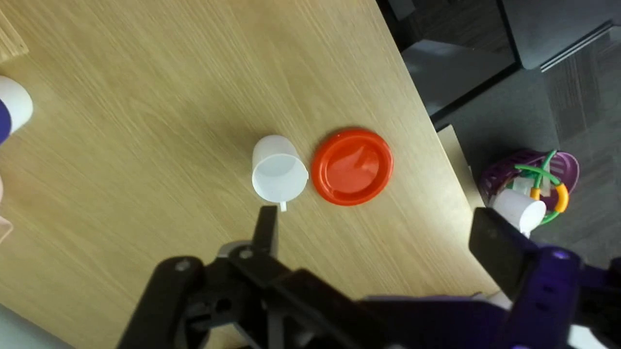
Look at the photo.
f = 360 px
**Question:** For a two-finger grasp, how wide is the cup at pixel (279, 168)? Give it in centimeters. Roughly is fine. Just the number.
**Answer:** 9

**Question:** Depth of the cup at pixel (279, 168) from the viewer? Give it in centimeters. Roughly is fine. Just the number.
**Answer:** 50

